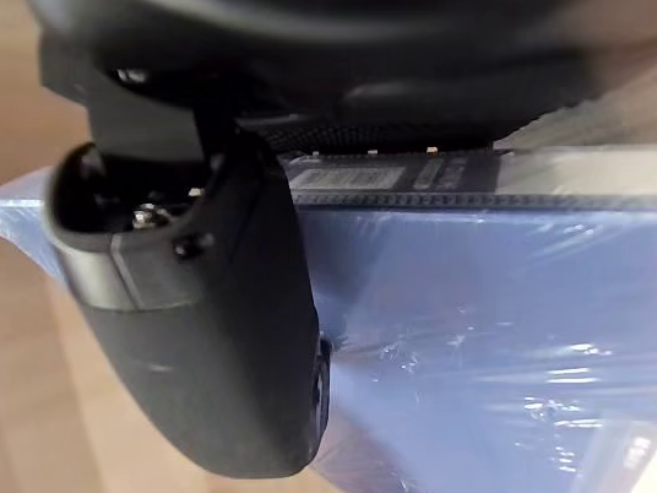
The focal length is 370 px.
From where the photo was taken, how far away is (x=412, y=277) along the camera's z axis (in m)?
0.076

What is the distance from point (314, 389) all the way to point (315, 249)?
32 mm

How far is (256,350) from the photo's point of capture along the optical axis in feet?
0.206

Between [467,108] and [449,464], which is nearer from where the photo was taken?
[467,108]

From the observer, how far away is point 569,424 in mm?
87

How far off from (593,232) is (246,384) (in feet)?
0.208

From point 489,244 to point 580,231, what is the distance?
14mm

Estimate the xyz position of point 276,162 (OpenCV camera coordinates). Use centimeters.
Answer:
(-0.9, -1.4, 6.4)

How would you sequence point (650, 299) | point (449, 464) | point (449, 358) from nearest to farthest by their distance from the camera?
point (650, 299) → point (449, 358) → point (449, 464)

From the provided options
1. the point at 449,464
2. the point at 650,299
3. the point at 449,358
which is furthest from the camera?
the point at 449,464

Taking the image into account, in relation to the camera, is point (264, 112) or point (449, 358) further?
point (449, 358)

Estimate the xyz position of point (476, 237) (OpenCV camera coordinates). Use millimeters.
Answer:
(27, -2, 65)

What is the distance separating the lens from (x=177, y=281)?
2.00 inches

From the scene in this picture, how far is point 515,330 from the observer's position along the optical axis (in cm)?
7.5

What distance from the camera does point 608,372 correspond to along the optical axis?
0.073 metres

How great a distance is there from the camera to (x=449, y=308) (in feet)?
0.255

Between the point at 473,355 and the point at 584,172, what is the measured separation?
1.77 inches

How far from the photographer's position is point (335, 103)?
0.061m

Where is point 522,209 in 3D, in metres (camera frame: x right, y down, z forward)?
(0.033, -0.006, 0.061)

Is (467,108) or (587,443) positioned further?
(587,443)

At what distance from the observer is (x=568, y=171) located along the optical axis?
0.209 feet

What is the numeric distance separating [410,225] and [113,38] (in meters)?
0.051

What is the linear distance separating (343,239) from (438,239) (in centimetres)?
1.9
